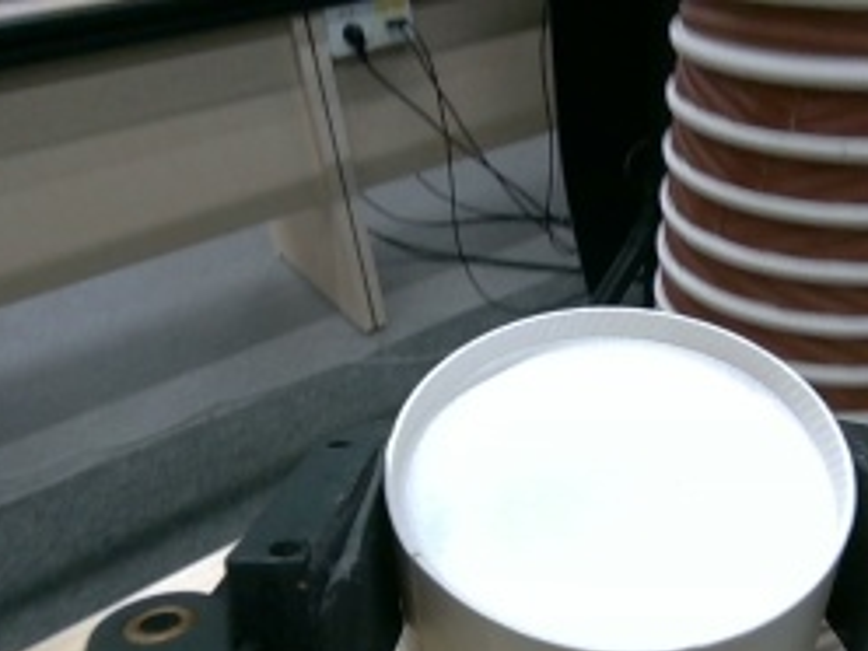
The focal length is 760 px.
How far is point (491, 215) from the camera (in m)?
2.047
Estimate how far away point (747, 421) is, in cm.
9.4
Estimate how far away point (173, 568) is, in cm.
122.1
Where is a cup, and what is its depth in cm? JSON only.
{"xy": [617, 467], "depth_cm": 9.0}
